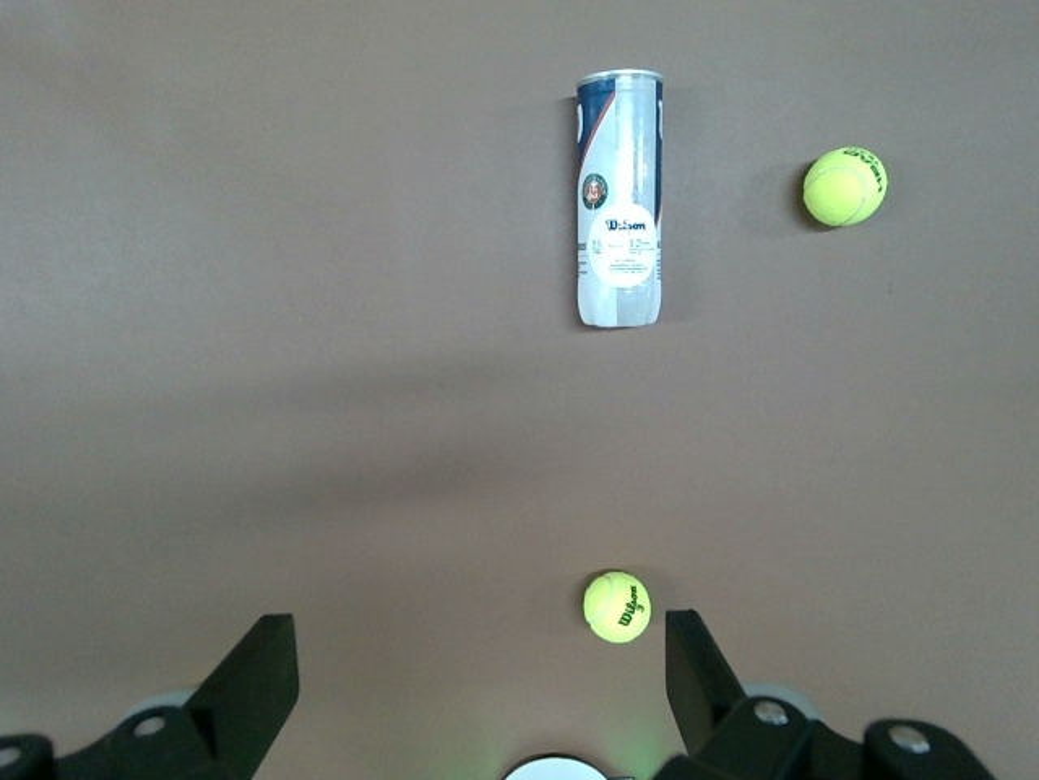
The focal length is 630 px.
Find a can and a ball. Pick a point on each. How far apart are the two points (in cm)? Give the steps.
Can: at (619, 101), depth ≈ 51.9 cm
Ball: at (846, 182), depth ≈ 53.5 cm
Offset across the image ≈ 20.7 cm
Depth offset = 53.5 - 51.9 = 1.6 cm
Distance = sqrt(offset across the image^2 + depth offset^2) = sqrt(20.7^2 + 1.6^2) = 20.8 cm
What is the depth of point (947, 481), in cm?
64.1
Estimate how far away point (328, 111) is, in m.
0.581
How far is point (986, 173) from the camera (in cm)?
57.6
